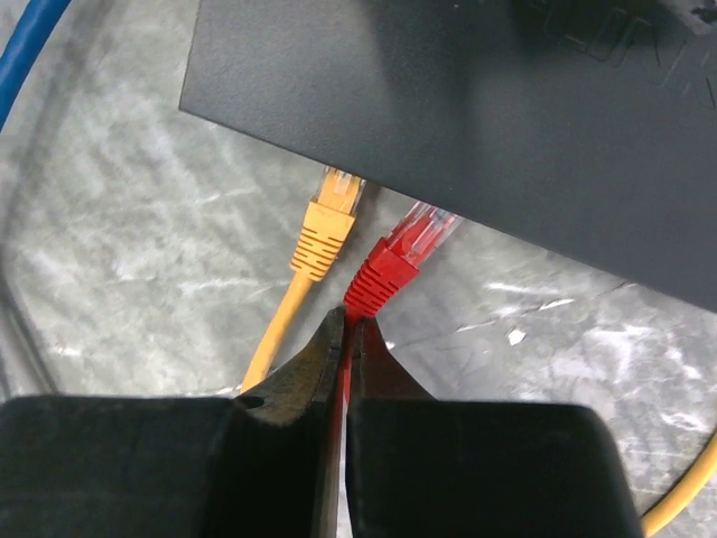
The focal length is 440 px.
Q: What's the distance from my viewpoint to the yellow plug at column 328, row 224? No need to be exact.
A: 5 inches.
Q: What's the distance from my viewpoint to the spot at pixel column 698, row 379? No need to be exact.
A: 6 inches.
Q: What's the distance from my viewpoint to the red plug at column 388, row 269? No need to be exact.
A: 5 inches.
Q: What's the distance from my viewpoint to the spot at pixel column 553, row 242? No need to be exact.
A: 4 inches.
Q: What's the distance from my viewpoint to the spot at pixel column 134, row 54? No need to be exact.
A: 5 inches.
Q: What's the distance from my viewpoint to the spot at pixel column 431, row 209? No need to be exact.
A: 5 inches.
